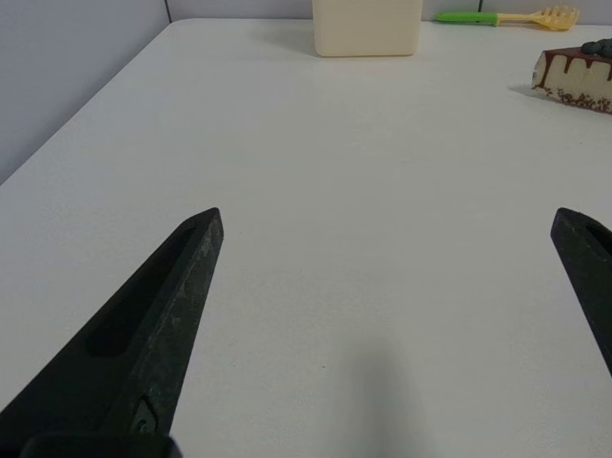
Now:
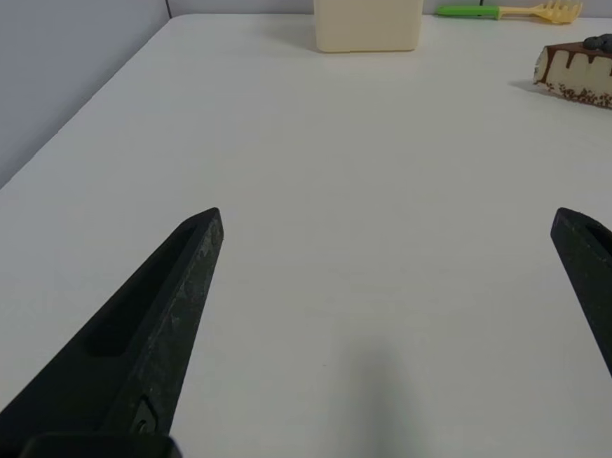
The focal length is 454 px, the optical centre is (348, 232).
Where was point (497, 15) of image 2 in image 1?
[495, 21]
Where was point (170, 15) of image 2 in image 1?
[170, 19]
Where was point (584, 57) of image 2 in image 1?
[582, 61]
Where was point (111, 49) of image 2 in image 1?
[111, 52]
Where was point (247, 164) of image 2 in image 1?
[245, 165]
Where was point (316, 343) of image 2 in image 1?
[314, 343]
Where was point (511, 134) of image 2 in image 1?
[509, 138]
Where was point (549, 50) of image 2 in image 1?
[547, 54]
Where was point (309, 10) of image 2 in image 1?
[308, 15]
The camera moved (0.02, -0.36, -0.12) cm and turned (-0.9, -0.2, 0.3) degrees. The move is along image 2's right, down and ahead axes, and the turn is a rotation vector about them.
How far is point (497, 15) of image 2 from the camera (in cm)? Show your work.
In image 1: (495, 21)
Lens distortion: small
With the camera's turn undone = (495, 21) rotated by (0.9, 0.2, -0.3) degrees = (497, 11)
Parallax in y = 11 - 15 = -4 px, too small to triangulate
Depth by eye ≈ 55.6 cm
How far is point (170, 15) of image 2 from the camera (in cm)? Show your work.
In image 1: (170, 19)
Lens distortion: small
With the camera's turn undone = (170, 19) rotated by (0.9, 0.2, -0.3) degrees = (169, 11)
Parallax in y = 11 - 15 = -4 px, too small to triangulate
Depth by eye ≈ 58.7 cm
